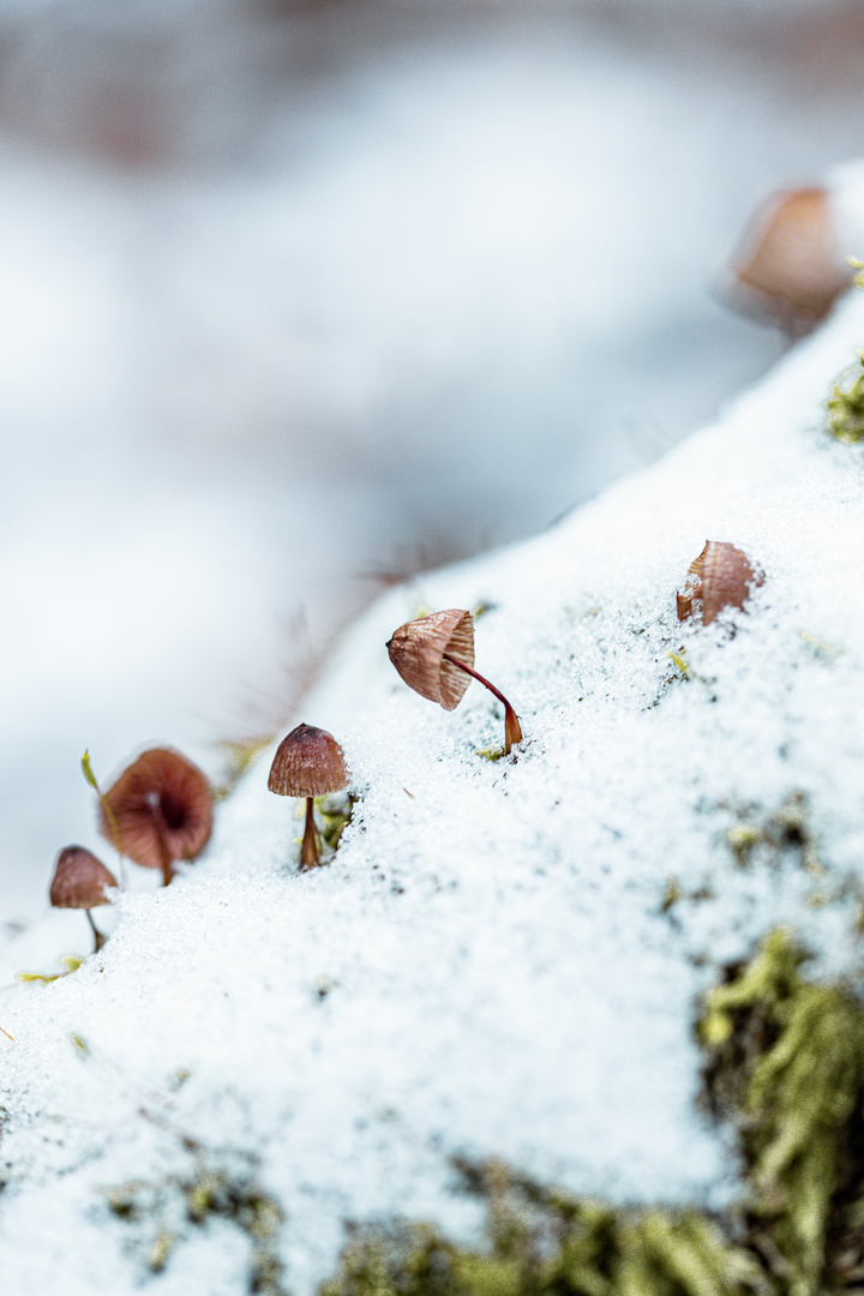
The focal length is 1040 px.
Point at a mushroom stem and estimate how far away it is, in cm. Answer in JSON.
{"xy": [496, 693], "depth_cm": 14.8}
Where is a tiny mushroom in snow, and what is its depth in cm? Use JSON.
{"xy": [309, 778], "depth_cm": 15.1}
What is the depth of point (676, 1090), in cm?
12.1
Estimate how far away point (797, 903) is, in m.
0.12
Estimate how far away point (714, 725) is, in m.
0.14
